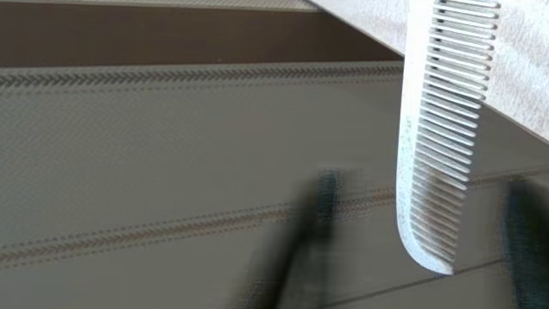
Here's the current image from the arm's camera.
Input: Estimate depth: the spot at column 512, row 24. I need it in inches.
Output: Around 4.4 inches
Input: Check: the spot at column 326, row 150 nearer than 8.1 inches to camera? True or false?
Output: False
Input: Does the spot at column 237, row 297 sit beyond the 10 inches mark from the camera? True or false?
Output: True
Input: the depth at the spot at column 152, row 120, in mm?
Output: Around 405 millimeters
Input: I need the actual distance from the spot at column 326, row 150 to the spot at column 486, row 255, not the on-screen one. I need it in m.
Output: Around 0.303 meters
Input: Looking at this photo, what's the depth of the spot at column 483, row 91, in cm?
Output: Around 12.3 centimeters
